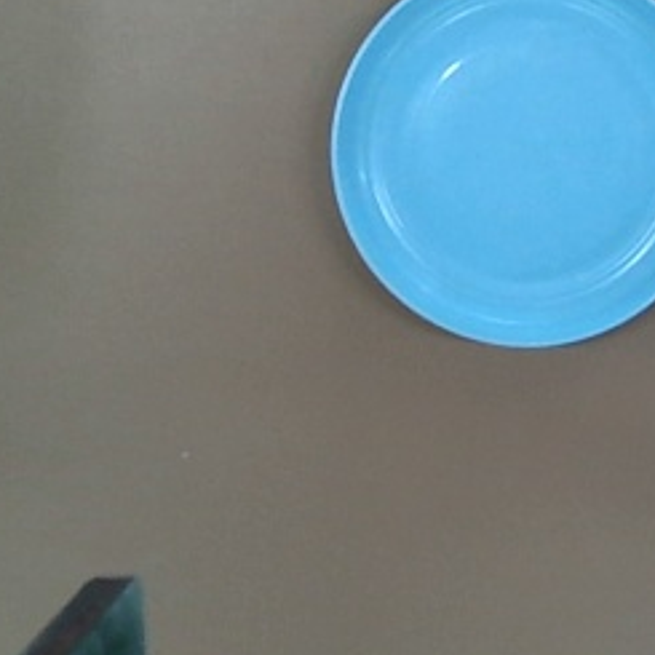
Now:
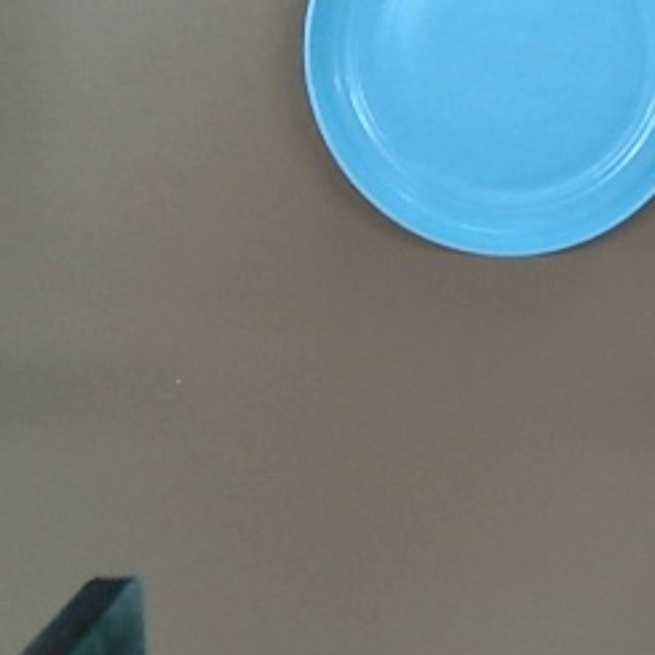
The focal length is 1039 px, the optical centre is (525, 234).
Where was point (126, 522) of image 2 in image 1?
hidden
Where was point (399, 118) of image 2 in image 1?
[419, 208]
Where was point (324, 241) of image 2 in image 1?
[339, 324]
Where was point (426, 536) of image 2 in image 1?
[422, 622]
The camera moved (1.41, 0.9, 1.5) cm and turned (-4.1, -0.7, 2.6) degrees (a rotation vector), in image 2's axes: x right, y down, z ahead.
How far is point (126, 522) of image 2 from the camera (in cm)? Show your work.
Same point in image 1: hidden, so can't triangulate
Depth by eye ≈ 58.2 cm
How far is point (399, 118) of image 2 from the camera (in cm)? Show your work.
Same point in image 1: (419, 208)
Lens distortion: small
Without the rotation = (419, 208) rotated by (4.1, 0.7, -2.6) degrees = (429, 138)
Parallax in x = 429 − 399 = 30 px
Pixels from centre = 429 − 525 = -96 px
Depth = (focal length × move right − pixels from centre × move ahead) ÷ parallax = (1039 × 1.41 − (-96) × 1.5) ÷ 30 = (1464.99 − (-144)) ÷ 30 = 1608.99 ÷ 30 = 53.6 cm
